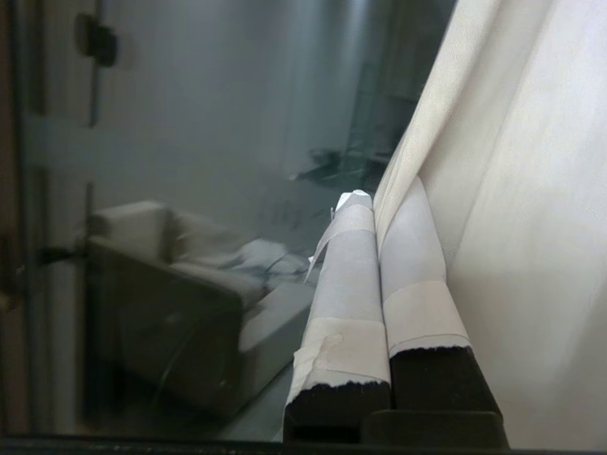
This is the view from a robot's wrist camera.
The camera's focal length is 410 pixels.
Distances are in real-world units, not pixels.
Input: Please give distance of pixel (31,121) from pixel (14,87). Use a full sentence.
Output: Pixel (31,121) and pixel (14,87) are 0.047 meters apart.
Input: What distance is pixel (37,414) from the camera at? Use a full sentence.
Output: The range from the camera to pixel (37,414) is 0.757 meters.
Input: Do you think pixel (18,399) or pixel (27,214) is closer to the camera? Use a full sentence.
Output: Comparing pixel (18,399) and pixel (27,214), the smaller distance from the camera belongs to pixel (27,214).
Input: Depth reading at pixel (31,121)? Use a full sentence.
Output: The camera depth at pixel (31,121) is 0.608 meters.
Input: How far is pixel (9,54) from where the picture was taken? Use a full sentence.
Output: Measured from the camera, pixel (9,54) is 0.570 meters away.
Input: What distance separates pixel (50,159) from the camera? Use a full sentence.
Output: The picture puts pixel (50,159) at a depth of 0.636 meters.
